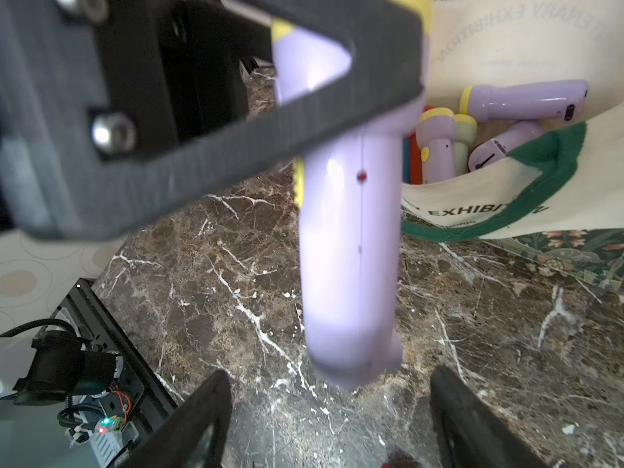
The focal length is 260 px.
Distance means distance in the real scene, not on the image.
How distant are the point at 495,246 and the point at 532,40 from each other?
216mm

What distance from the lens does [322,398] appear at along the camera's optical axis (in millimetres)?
335

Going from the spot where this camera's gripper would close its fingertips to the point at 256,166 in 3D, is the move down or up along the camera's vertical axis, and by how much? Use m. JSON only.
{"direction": "up", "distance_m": 0.064}

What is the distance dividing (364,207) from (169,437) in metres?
0.074

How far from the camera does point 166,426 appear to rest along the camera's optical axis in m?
0.070

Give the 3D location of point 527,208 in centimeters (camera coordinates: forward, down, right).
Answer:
(17.4, -1.7, 15.2)

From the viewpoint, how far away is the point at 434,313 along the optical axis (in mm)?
320

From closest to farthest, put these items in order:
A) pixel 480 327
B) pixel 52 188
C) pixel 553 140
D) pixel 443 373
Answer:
1. pixel 52 188
2. pixel 443 373
3. pixel 553 140
4. pixel 480 327

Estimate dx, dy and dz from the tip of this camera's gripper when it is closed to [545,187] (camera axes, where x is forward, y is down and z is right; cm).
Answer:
(5.1, -7.6, 13.2)

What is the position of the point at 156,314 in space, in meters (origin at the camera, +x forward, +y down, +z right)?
(0.528, 0.145, -0.297)

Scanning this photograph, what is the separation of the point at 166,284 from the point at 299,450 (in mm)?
392

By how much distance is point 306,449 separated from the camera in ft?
1.048

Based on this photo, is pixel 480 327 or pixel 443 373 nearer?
pixel 443 373

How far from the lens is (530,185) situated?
15.5cm

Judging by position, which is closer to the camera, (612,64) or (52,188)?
(52,188)

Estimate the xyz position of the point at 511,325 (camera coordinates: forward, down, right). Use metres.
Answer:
(0.282, 0.097, 0.227)

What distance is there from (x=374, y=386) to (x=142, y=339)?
17.47 inches

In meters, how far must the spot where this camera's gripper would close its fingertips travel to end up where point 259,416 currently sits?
0.329

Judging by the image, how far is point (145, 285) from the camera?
22.85 inches

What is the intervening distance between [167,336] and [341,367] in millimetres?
504

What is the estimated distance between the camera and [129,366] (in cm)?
48.9

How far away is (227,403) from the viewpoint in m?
0.097

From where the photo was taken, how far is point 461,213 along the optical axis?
216 mm

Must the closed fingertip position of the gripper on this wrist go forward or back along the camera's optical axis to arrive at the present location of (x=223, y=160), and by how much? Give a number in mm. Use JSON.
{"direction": "back", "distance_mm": 38}

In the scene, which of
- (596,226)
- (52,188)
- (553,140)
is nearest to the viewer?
(52,188)

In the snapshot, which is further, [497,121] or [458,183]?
[497,121]

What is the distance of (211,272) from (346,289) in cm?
48.0
